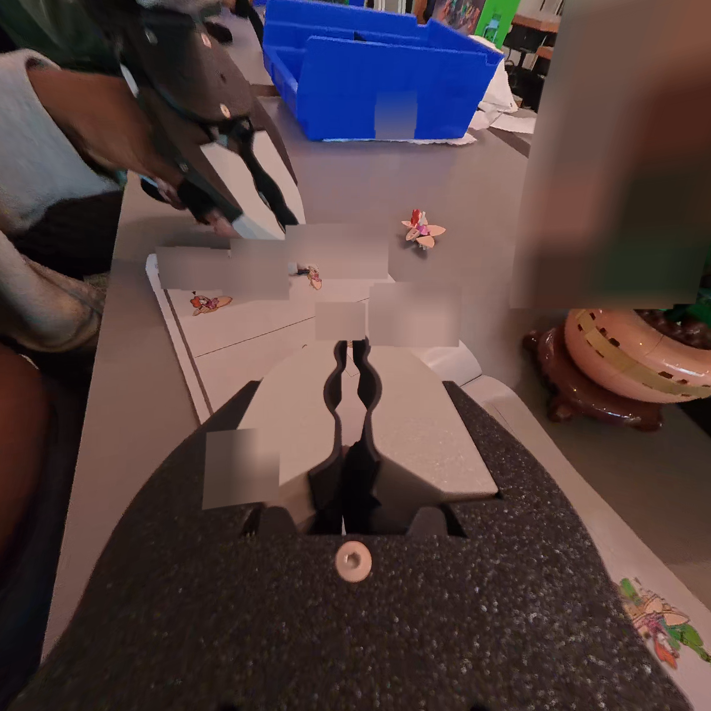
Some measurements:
distant one of the surface at [12, 426], the surface at [409, 447] = the surface at [12, 426]
the surface at [399, 213] depth estimate = 33 cm
the surface at [173, 349] camera distance = 20 cm
camera-to-surface at [361, 449] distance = 17 cm
the surface at [60, 240] camera range = 27 cm
the surface at [231, 102] depth (from camera) = 19 cm
range the surface at [399, 213] to the surface at [231, 102] = 19 cm
the surface at [173, 349]–the surface at [361, 449] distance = 14 cm
